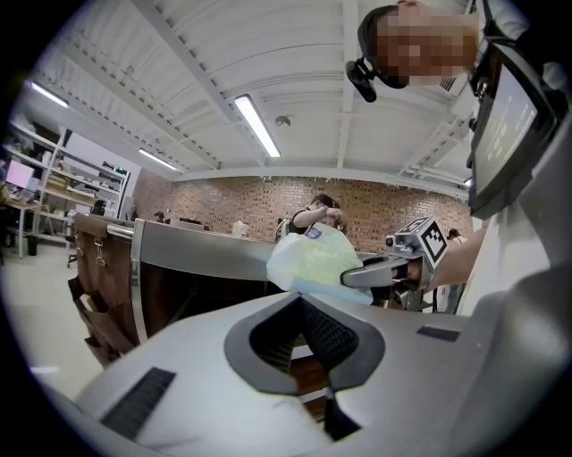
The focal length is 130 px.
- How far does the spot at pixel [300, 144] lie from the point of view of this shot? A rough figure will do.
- 1.8 metres from the camera.
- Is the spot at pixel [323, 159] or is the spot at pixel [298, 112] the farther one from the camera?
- The spot at pixel [323, 159], I'd say.
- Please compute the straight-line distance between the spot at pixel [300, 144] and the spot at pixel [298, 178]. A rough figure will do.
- 0.6 metres or so.
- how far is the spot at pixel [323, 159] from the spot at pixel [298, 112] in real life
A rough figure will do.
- About 0.9 metres apart.
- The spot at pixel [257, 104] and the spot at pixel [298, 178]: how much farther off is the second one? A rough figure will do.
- Approximately 1.0 metres.
